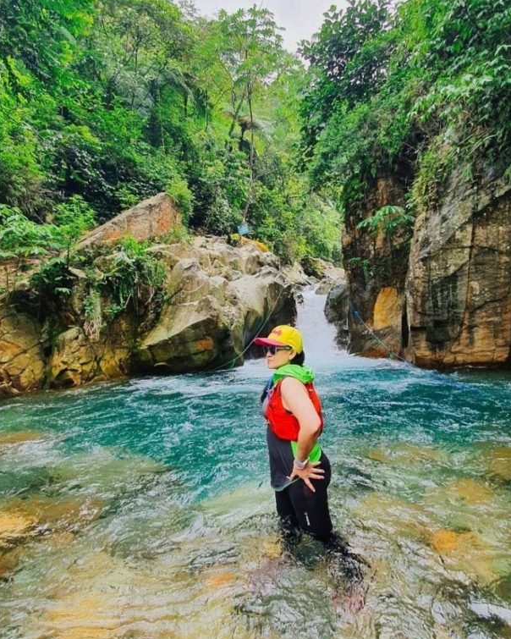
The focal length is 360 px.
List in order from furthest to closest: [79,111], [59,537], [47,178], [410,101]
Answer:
[79,111], [47,178], [410,101], [59,537]

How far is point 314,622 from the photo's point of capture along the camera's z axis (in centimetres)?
206

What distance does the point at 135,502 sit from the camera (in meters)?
3.62

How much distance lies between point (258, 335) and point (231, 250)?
3.77m

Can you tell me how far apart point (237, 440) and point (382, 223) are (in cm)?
750

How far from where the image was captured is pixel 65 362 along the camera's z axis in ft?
27.1

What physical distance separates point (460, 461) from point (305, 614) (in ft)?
8.87

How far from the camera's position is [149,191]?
551 inches

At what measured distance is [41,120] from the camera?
11.8 metres

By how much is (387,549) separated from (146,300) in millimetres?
7842

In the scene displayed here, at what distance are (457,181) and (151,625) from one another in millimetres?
8835

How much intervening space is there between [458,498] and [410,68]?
929cm

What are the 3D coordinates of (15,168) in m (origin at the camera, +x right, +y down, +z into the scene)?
(-6.39, -4.08, 9.89)

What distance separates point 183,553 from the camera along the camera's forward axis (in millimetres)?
2789

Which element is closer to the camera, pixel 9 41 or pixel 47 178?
pixel 9 41

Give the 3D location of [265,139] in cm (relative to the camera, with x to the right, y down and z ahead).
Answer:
(67, -1128, 2197)

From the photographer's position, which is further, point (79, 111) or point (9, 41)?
point (79, 111)

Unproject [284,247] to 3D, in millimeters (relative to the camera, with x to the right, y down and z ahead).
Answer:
(1731, -4136, 20181)

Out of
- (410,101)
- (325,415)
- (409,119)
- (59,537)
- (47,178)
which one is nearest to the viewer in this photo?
(59,537)

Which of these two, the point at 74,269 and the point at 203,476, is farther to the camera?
the point at 74,269

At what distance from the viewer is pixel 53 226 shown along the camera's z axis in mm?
8474

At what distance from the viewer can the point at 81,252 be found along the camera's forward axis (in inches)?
360

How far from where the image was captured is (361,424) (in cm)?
544
